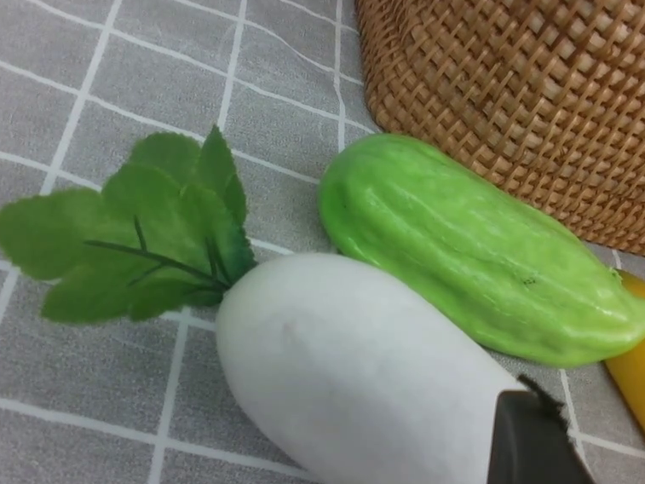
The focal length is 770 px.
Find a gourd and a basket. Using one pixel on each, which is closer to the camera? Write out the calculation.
Gourd: at (417, 217), depth ≈ 26.1 cm
Basket: at (613, 66), depth ≈ 28.9 cm
Comparison: 26.1 < 28.9
Closer: gourd
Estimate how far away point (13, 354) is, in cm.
20.2
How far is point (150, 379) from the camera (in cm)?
21.6
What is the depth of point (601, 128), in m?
0.314
